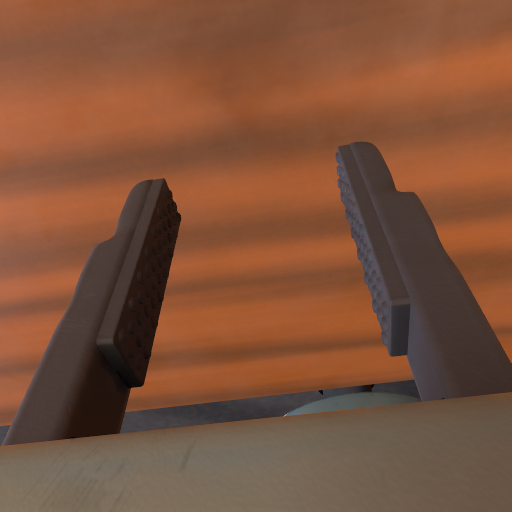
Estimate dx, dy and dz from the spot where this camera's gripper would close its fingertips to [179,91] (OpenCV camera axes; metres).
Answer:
(-0.031, -0.040, 0.040)

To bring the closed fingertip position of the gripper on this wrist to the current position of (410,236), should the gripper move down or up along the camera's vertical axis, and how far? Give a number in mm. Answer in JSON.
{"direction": "down", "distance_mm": 24}

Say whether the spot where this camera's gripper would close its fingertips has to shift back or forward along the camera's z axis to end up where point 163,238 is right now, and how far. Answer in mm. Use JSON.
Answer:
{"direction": "back", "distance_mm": 20}

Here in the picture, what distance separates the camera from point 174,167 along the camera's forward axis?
195mm

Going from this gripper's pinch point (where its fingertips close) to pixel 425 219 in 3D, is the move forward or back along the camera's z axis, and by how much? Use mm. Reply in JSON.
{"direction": "back", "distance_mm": 48}

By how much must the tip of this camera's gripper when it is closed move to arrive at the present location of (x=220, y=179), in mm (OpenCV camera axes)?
(-16, -9, 67)

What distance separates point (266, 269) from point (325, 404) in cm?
50.1

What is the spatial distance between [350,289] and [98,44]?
17.7 cm

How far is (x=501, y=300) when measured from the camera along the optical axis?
0.255 m

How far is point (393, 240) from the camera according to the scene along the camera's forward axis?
0.081 m

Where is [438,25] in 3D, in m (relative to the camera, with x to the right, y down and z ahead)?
(0.068, -0.086, 0.157)

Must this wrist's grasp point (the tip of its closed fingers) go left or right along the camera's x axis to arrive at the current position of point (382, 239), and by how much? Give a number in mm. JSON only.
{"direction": "right", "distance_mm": 26}

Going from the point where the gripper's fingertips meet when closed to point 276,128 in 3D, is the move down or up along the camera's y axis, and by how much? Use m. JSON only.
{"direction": "up", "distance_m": 0.028}

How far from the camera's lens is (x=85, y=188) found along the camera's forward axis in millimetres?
202

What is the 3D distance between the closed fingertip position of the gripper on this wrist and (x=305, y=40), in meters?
0.065

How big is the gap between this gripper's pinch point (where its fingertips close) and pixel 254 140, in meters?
0.060

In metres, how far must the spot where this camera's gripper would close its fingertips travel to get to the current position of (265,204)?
0.077

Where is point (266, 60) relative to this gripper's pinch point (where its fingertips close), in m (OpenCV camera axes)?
(0.005, -0.049, 0.033)

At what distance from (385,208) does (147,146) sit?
0.131 m

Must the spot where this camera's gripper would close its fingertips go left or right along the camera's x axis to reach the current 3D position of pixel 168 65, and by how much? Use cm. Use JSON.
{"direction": "left", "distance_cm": 3.4}
